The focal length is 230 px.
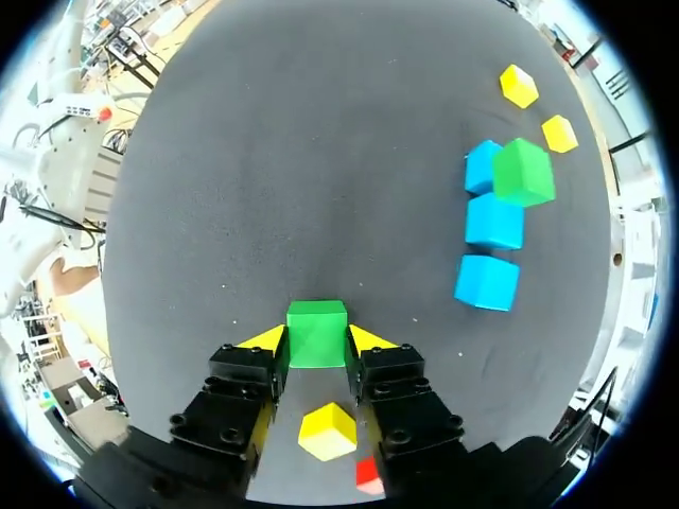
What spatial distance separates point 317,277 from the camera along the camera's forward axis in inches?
5.44

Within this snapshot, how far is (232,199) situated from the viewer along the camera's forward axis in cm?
14.4

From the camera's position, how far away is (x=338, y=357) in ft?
0.327

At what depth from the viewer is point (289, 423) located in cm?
13.8

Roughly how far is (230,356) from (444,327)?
13.1 centimetres

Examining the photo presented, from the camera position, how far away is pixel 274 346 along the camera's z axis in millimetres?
82

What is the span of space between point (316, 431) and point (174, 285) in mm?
150

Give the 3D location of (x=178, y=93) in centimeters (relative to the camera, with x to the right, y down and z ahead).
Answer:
(-15.3, -16.1, 15.5)

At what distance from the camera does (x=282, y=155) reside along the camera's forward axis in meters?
0.142

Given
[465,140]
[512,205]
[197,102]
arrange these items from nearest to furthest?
1. [512,205]
2. [465,140]
3. [197,102]

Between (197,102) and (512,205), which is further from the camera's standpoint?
(197,102)

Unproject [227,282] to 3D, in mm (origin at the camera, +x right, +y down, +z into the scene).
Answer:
(-67, 24, 144)

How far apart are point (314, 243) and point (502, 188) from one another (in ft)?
0.391

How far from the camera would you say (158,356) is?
5.91 inches

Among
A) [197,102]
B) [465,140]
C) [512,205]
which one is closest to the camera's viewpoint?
[512,205]

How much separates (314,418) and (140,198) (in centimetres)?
23.8

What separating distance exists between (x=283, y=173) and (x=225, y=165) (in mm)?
47

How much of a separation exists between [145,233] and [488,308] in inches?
10.36

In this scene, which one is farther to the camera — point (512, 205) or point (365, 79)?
point (365, 79)

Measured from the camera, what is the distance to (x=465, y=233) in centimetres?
13.0

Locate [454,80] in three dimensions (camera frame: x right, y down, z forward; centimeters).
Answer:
(11.5, -14.8, 13.2)

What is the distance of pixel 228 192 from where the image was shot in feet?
0.475

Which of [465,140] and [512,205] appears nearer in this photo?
[512,205]
